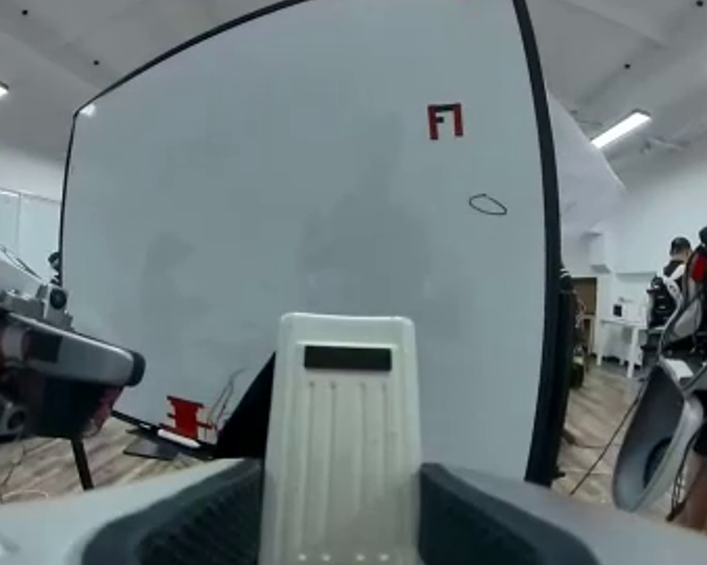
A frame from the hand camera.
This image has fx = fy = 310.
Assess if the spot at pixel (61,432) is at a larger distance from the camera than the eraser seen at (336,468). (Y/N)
Y
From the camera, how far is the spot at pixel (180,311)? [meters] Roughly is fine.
Its depth is about 0.60 m.
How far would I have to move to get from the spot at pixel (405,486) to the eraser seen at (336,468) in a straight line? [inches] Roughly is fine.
It's about 1 in.
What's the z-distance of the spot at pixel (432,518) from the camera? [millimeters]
I'd estimate 79 mm.
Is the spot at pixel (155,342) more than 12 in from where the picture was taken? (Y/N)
Y
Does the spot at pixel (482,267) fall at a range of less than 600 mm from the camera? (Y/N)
Y
